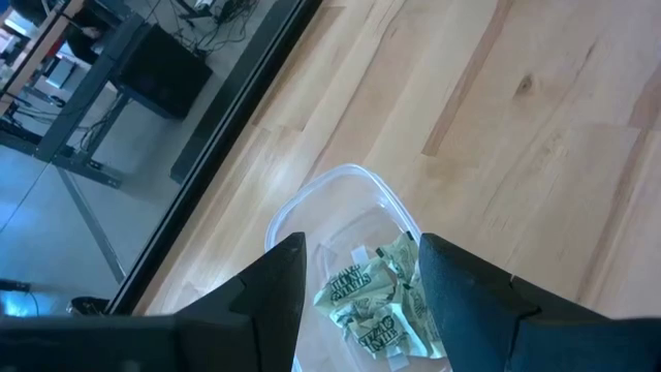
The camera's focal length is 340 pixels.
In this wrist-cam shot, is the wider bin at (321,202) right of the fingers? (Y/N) N.
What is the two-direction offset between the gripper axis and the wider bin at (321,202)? Left: 2.1 centimetres; down: 4.9 centimetres.
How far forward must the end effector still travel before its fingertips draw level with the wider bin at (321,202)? 15.9 centimetres.
